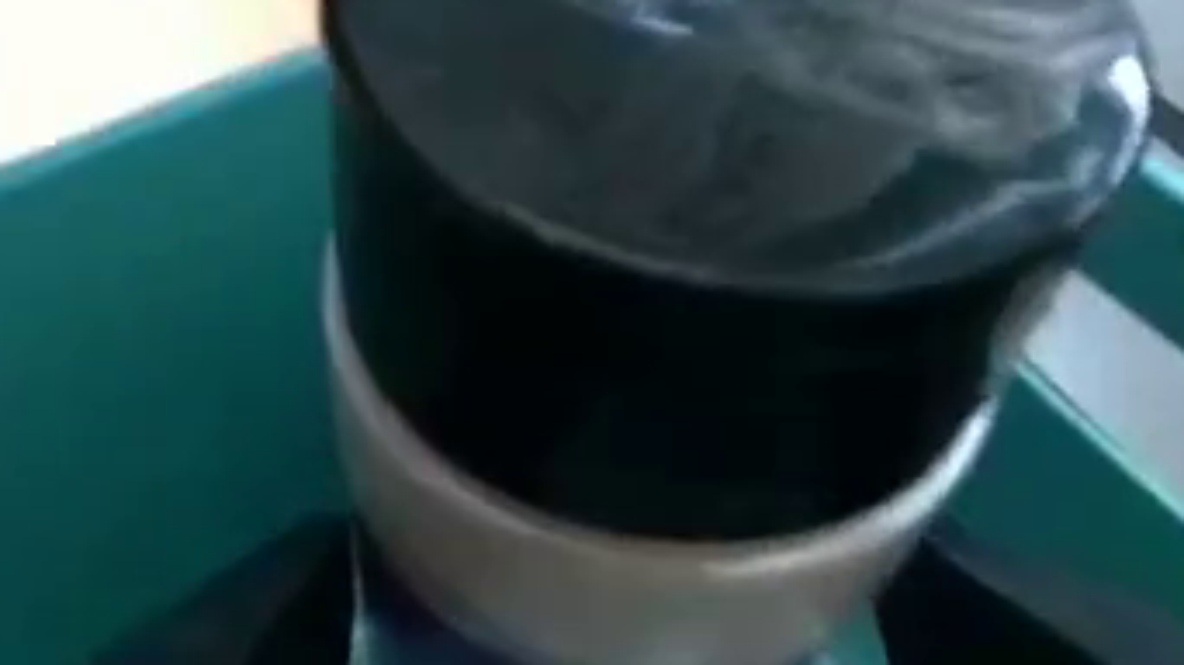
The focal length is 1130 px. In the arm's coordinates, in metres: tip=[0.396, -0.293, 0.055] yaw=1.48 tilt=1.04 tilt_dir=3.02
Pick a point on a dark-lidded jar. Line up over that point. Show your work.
Dark-lidded jar: pixel (690, 278)
Spot straight below the gripper: (600, 573)
Error right in the image ≈ -0.004 m
Error up in the image ≈ -0.016 m (measured parallel to the ground, though from here the point appears above the landing spot)
Image right, in the arm's axes = (cos(yaw), sin(yaw)) = (cos(1.48), sin(1.48)) = (0.091, 0.996)
Image up, in the arm's axes = (-sin(yaw), cos(yaw)) = (-0.996, 0.091)
Move = error right × image right + error up × image up = -0.004 × (0.091, 0.996) + (-0.016) × (-0.996, 0.091) = (0.016, -0.005) m
Goal = tip + move = (0.396, -0.293) + (0.016, -0.005) = (0.412, -0.298) m
Distance to move = √(0.016² + (-0.005)²) = 0.017 m
Lined up before the move (within 0.02 m)? 0.017 < 0.02, so yes
